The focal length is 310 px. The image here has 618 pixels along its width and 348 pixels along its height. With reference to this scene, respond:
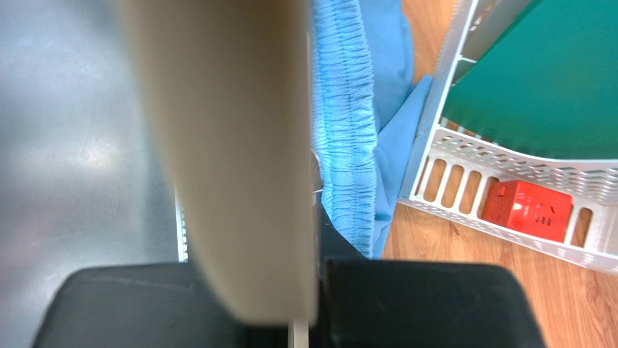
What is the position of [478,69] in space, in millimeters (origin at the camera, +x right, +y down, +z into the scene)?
(158, -94, 282)

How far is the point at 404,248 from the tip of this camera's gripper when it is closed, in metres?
0.298

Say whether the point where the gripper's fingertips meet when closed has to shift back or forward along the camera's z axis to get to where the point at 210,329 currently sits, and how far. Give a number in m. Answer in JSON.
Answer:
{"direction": "back", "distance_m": 0.119}

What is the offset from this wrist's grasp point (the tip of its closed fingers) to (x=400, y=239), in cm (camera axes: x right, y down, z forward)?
(12.5, 6.9, 25.7)

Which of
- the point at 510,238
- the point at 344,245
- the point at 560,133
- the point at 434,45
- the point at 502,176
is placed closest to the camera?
the point at 344,245

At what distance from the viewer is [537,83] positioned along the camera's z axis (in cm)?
26.6

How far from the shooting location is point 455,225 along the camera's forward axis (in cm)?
40.3

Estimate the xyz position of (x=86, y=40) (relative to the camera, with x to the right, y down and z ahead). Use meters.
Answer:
(-0.323, -0.195, 0.455)

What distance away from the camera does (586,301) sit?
0.386 meters

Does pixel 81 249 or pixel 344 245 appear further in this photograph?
pixel 81 249

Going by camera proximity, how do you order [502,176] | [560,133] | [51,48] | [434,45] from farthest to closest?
[51,48] > [434,45] > [502,176] > [560,133]

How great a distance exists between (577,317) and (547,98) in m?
0.295

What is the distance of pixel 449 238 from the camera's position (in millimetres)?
402

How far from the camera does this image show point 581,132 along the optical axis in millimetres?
305

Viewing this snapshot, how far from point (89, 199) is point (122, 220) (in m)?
0.058

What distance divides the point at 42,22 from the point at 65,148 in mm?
199

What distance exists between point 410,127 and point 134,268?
1.178ft

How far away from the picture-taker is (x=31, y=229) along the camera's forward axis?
43.4 cm

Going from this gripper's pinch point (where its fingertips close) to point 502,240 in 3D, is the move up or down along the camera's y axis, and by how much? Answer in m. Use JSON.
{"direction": "down", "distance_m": 0.070}

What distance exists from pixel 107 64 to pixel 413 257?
50.8 centimetres

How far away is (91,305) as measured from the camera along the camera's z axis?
3.2cm

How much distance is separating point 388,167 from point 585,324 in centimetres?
32.4

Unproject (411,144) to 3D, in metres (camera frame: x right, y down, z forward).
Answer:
(0.123, -0.032, 0.359)

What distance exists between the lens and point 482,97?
0.322 m

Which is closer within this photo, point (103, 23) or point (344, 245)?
point (344, 245)

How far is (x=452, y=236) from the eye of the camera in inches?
15.84

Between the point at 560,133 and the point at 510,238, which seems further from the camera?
the point at 510,238
